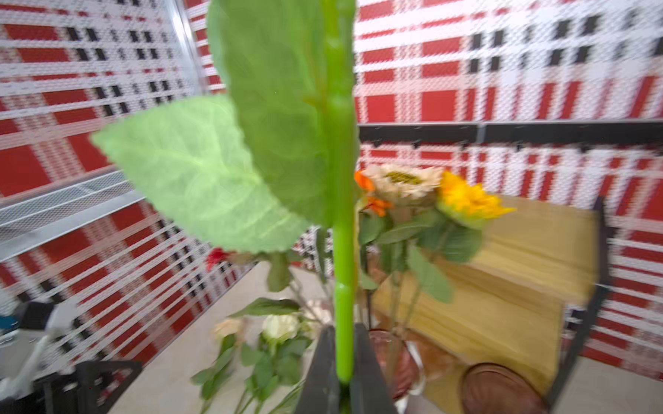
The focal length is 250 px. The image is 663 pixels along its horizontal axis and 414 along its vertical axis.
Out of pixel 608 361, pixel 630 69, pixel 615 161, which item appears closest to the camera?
pixel 630 69

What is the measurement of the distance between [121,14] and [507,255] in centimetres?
85.3

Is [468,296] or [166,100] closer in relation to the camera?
[468,296]

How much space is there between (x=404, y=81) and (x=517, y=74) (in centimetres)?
18.4

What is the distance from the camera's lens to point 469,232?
1.051 feet

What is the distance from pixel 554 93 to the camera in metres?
0.38

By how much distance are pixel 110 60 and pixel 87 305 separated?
504 mm

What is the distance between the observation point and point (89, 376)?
11.76 inches

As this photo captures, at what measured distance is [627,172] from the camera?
0.39 metres

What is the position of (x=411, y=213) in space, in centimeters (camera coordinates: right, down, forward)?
(9.5, 0.7, 29.1)

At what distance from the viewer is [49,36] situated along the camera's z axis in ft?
1.56

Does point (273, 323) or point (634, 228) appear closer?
point (634, 228)

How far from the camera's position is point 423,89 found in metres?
0.47

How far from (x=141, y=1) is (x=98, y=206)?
446mm

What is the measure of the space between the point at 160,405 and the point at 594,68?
3.225ft

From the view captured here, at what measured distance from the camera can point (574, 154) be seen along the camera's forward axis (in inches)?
16.03

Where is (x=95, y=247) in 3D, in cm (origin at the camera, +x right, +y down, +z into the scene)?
(-52.5, 8.4, 58.1)

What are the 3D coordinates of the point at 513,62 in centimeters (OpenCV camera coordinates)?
(29.5, -21.9, 38.9)

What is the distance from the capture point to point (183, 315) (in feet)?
2.60

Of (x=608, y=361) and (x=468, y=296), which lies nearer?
(x=468, y=296)

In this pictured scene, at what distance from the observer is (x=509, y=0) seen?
35.9cm

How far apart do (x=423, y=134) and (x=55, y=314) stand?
592mm

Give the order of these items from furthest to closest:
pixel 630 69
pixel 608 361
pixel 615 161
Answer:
1. pixel 608 361
2. pixel 615 161
3. pixel 630 69
